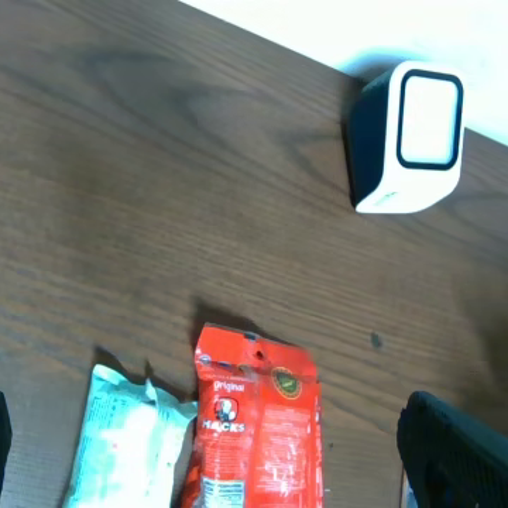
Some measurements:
If the photo were rotated 90 degrees counterclockwise, would the green packet at <136, 422> appear above or below the larger red snack packet at <256, 466>?
[1] above
[2] below
2
To put a marker next to the larger red snack packet at <256, 466> on the side nearest the green packet at <136, 422>, should it go on the left or right of the larger red snack packet at <256, 466> in the photo?
[1] right
[2] left
2
